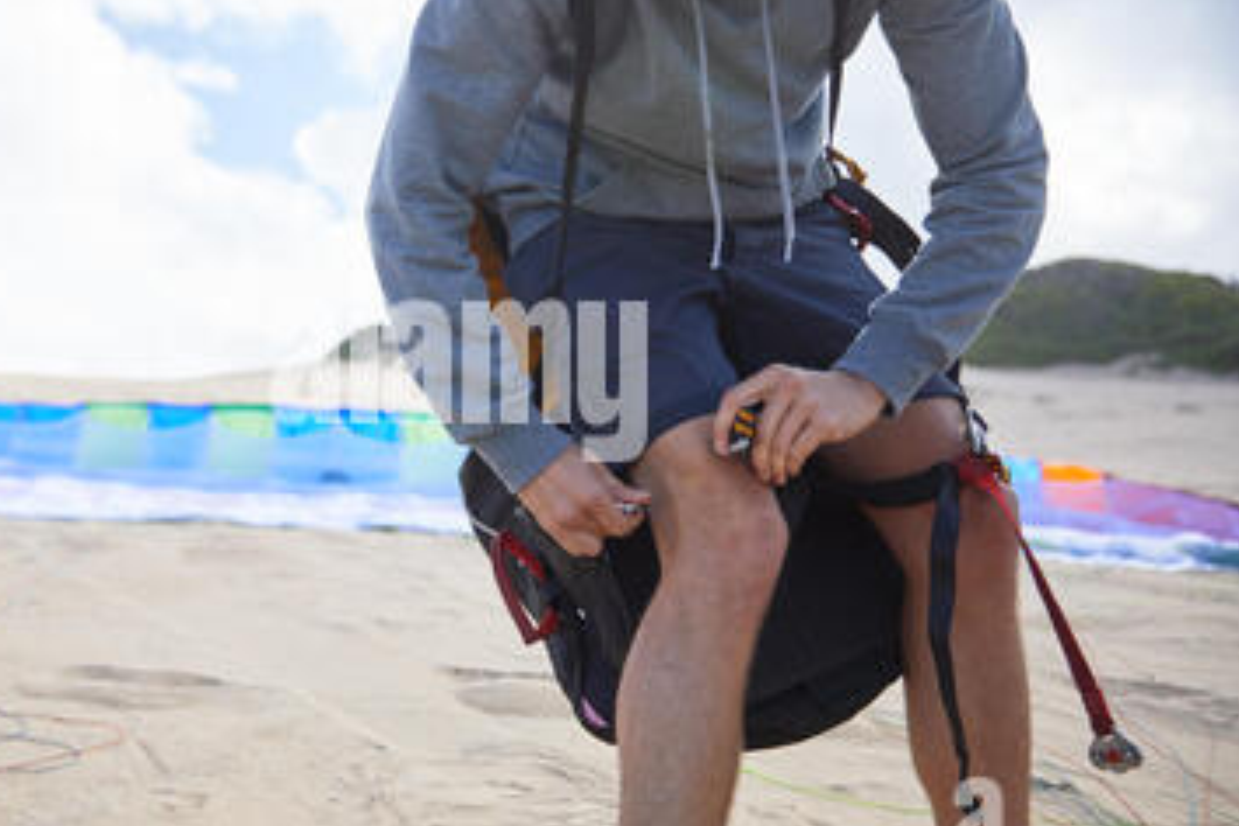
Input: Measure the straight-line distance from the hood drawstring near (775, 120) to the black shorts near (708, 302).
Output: Roughly 0.6 ft.
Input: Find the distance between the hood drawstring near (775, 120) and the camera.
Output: Roughly 4.8 ft.
